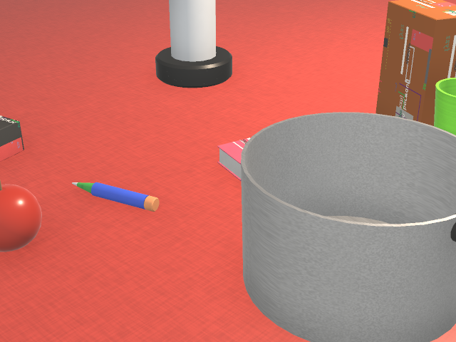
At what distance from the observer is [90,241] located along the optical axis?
62.4 cm

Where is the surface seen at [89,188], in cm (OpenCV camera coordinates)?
(-14.9, 1.9, 69.5)

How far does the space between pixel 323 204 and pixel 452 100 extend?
0.180m

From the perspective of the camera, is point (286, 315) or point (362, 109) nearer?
point (286, 315)

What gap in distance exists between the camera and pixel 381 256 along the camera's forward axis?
17.57 inches

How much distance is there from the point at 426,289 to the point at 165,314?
0.677ft

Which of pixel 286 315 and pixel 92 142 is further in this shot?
pixel 92 142

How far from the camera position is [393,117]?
1.966ft

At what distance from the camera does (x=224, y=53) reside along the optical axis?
1.037m

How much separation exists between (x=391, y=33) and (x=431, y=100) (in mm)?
102

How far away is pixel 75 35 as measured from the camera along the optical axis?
125.3 cm

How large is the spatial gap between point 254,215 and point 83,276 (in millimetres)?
177

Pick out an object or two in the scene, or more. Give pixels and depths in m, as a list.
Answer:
- marker (120, 195): 0.678 m

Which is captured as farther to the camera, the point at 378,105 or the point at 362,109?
the point at 362,109

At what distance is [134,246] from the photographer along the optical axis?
0.616 m

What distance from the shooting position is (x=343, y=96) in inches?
37.92

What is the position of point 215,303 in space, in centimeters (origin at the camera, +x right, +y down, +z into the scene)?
(-1.0, 11.1, 54.1)

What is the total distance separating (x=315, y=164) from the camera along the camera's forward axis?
24.73 inches
